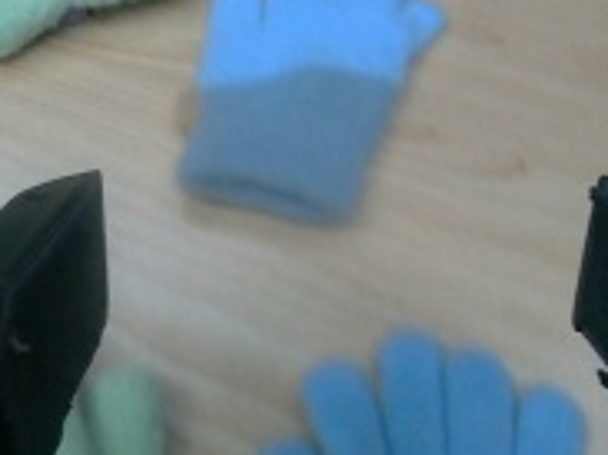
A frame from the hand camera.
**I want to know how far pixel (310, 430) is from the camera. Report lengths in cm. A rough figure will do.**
~20 cm

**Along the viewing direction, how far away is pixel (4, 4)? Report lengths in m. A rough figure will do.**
~0.25 m

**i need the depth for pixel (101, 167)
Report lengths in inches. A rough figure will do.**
~9 in

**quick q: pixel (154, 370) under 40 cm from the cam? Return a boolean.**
true

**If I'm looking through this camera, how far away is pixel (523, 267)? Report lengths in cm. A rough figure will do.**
~23 cm

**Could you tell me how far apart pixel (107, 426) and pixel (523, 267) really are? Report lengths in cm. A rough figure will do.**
~14 cm

